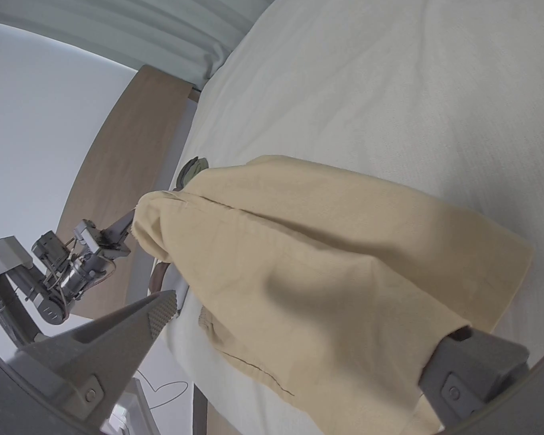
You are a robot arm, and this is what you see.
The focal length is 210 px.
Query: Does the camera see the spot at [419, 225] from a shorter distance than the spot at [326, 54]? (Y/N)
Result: Y
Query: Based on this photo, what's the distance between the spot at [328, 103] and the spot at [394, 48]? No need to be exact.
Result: Straight-line distance, the spot at [328, 103] to the spot at [394, 48]: 11 cm.
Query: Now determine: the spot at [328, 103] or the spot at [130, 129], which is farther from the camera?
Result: Of the spot at [328, 103] and the spot at [130, 129], the more distant from the viewpoint is the spot at [130, 129].
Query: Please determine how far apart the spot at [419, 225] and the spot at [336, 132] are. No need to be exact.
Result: The direct distance between the spot at [419, 225] and the spot at [336, 132] works out to 15 cm.
